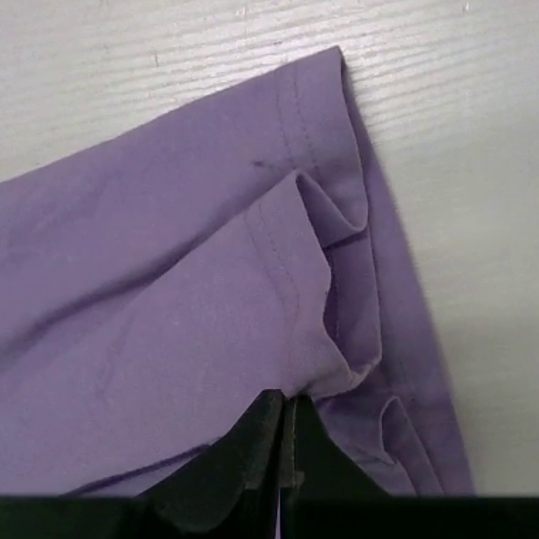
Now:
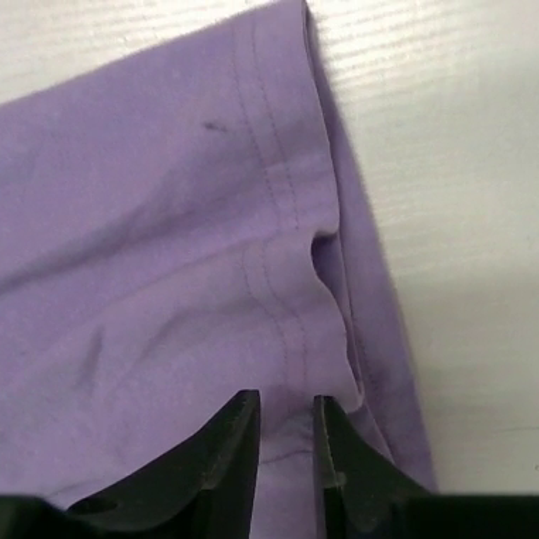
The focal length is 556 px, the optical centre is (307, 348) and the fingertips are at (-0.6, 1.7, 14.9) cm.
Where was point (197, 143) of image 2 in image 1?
[246, 178]
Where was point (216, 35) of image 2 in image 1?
[262, 84]
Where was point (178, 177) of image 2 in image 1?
[229, 208]
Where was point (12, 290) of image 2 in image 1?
[76, 313]
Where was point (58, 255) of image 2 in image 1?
[118, 280]
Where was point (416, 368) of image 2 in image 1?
[452, 383]
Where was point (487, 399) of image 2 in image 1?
[517, 412]
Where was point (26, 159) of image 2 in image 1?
[91, 196]
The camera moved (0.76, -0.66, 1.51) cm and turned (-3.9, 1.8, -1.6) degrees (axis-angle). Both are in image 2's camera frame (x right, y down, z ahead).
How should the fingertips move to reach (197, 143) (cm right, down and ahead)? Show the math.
In image 1: (246, 178)
Lens distortion: small
Corrected for the turn = (246, 178) rotated by (3.9, -1.8, 1.6) degrees = (232, 133)
Disparity in x = 232 - 197 = 35 px
Pixels from centre = 232 - 307 = -75 px
Depth = (focal length * move right - pixels from centre * move ahead) / disparity = (556 * 0.76 - (-75) * 1.51) / 35 = (422.56 - (-113.25)) / 35 = 535.81 / 35 = 15.3 cm
Right of the camera = (x - centre x) * depth / focal length = (197 - 307) * 15.3 / 556 = -3.0 cm
Down from the camera = (y - centre y) * depth / focal length = (143 - 348) * 15.3 / 556 = -5.6 cm
From the fingertips = (right, down, depth) - fingertips = (-3.0, -5.6, 15.3) - (-0.6, 1.7, 14.9) = (-2.4, -7.3, 0.4) cm
Would the fingertips close on that exact spot? no
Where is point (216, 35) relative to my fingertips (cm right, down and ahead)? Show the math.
In image 1: (262, 84)
Lens distortion: small
Corrected for the turn = (262, 84) rotated by (3.9, -1.8, 1.6) degrees = (251, 34)
Disparity in x = 251 - 216 = 35 px
Pixels from centre = 251 - 307 = -56 px
Depth = (focal length * move right - pixels from centre * move ahead) / disparity = (556 * 0.76 - (-56) * 1.51) / 35 = (422.56 - (-84.56)) / 35 = 507.12 / 35 = 14.5 cm
Right of the camera = (x - centre x) * depth / focal length = (216 - 307) * 14.5 / 556 = -2.4 cm
Down from the camera = (y - centre y) * depth / focal length = (35 - 348) * 14.5 / 556 = -8.2 cm
From the fingertips = (right, down, depth) - fingertips = (-2.4, -8.2, 14.5) - (-0.6, 1.7, 14.9) = (-1.8, -9.9, -0.4) cm
Would the fingertips close on that exact spot? no
